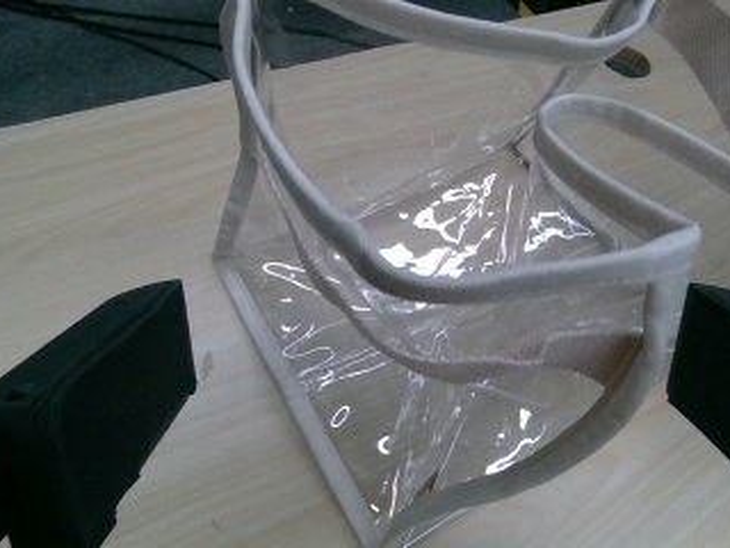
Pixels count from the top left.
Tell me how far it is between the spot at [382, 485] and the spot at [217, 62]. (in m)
Approximately 1.336 meters.
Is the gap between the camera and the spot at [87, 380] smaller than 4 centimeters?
Nope.
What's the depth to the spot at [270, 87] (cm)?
Approximately 39.3 centimeters.
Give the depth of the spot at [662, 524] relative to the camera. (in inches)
Approximately 10.3 inches.
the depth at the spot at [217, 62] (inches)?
Approximately 52.7 inches.
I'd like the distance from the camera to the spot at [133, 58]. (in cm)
Approximately 131.4 centimeters.
